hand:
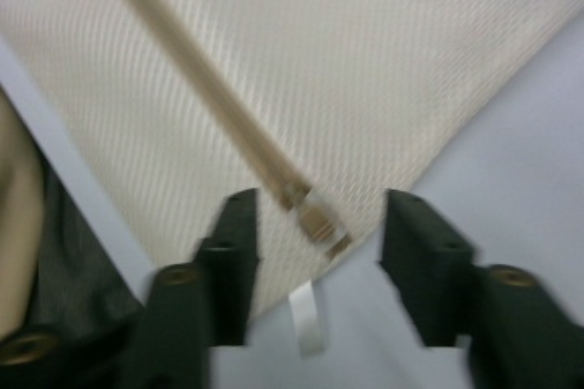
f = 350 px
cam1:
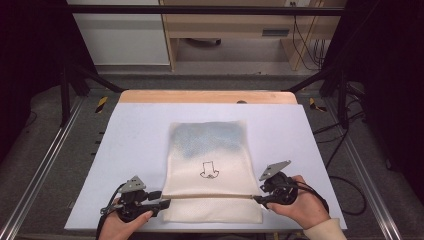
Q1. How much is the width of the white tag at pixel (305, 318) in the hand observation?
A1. My estimate is 1.1 cm.

